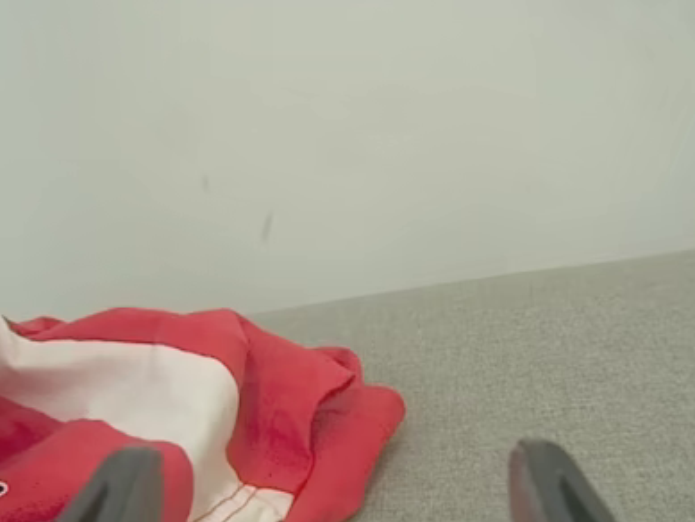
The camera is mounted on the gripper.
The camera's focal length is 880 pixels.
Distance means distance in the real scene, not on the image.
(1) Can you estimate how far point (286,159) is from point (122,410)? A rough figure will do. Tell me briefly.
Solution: I'd say 14 in.
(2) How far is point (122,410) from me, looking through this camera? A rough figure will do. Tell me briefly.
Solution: Somewhere near 11 in.
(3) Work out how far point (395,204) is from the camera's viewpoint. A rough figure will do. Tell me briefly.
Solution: It's roughly 25 in from the lens.
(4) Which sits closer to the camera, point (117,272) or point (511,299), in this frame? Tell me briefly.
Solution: Looks like point (511,299).
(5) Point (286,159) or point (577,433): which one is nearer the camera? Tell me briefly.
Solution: Pretty sure it's point (577,433).
